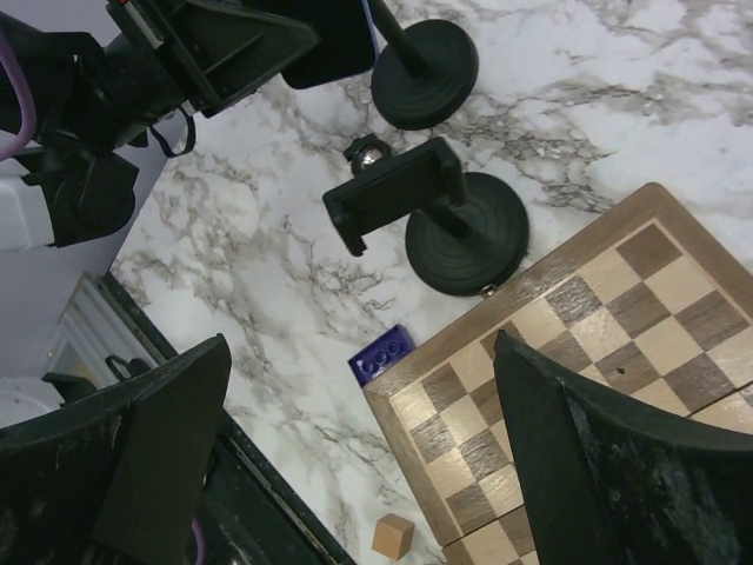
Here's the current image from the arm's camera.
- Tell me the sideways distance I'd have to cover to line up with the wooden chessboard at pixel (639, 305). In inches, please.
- 7.5 in right, approximately.
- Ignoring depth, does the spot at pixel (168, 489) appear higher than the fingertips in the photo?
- No.
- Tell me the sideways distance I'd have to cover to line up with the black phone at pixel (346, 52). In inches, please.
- 0.5 in left, approximately.
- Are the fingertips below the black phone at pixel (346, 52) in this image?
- Yes.
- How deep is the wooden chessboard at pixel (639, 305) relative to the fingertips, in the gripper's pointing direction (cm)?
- Close to 11.5 cm.
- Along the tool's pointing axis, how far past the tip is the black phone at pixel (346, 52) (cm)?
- Still 22.9 cm.
